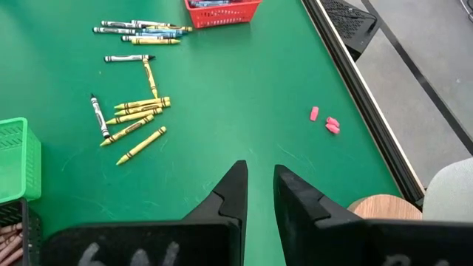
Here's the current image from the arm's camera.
As viewed from the wrist camera, by how much is the black basket at <17, 213> above or below the gripper's line?
[A] up by 15 centimetres [B] down by 15 centimetres
Answer: B
what depth is the black basket at <17, 213> at
[A] 12 centimetres [B] 30 centimetres [C] 19 centimetres
Answer: B
lateral delta fingertips to the black basket at <17, 213>
[A] right by 29 centimetres [B] left by 29 centimetres
Answer: B
